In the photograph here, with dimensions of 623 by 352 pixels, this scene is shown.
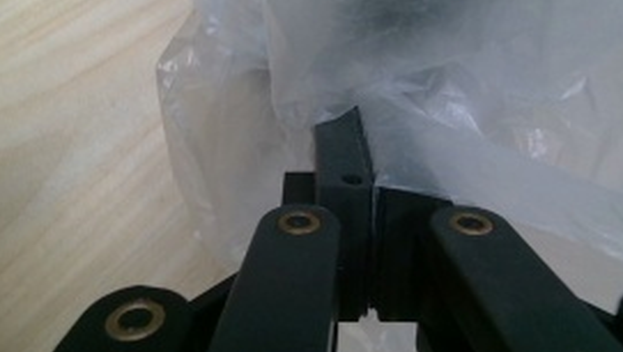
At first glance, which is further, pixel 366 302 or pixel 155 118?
pixel 155 118

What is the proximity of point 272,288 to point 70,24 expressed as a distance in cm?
12.7

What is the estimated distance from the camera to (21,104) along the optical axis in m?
0.143

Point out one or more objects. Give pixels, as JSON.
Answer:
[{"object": "plastic bag", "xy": [545, 19]}]

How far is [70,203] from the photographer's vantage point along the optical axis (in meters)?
0.138

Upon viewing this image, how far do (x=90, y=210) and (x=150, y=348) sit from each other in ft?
0.303

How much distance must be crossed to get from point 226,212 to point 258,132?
0.085 feet

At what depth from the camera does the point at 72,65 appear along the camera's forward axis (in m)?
0.148

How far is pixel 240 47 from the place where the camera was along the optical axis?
153 mm

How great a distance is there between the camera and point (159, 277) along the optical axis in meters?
0.137

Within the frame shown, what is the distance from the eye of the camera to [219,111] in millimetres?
145

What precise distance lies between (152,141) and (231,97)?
26 millimetres

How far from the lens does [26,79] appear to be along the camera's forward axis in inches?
5.72

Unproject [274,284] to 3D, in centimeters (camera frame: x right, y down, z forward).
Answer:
(-0.5, 1.4, 6.4)

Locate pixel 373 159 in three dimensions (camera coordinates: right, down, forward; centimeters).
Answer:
(1.2, -0.3, 9.5)

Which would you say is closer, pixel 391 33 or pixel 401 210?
pixel 401 210

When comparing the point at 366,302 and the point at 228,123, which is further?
the point at 228,123

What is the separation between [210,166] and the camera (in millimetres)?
139
